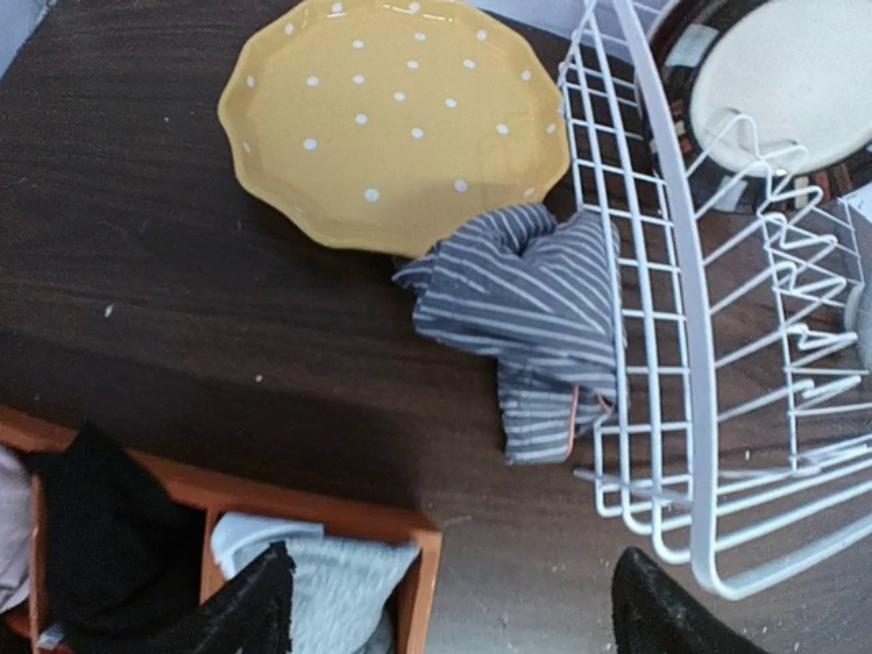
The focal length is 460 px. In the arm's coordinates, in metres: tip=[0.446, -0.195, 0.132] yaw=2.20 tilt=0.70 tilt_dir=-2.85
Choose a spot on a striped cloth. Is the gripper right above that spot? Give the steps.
Striped cloth: pixel (512, 289)
Going straight down, the gripper lands at: (399, 515)
Error right in the image: about 0.039 m
Error up in the image: about 0.088 m
Image right, in the arm's axes = (cos(yaw), sin(yaw)) = (cos(2.20), sin(2.20)) = (-0.589, 0.808)
Image up, in the arm's axes = (-sin(yaw), cos(yaw)) = (-0.808, -0.589)
Move = error right * image right + error up * image up = 0.039 * (-0.589, 0.808) + 0.088 * (-0.808, -0.589) = (-0.094, -0.020) m
Target = tip + move = (0.446, -0.195) + (-0.094, -0.020) = (0.352, -0.215) m
Distance to move = sqrt((-0.094)^2 + (-0.020)^2) = 0.096 m
Lined up (within 0.02 m)? 0.096 >= 0.02, so no
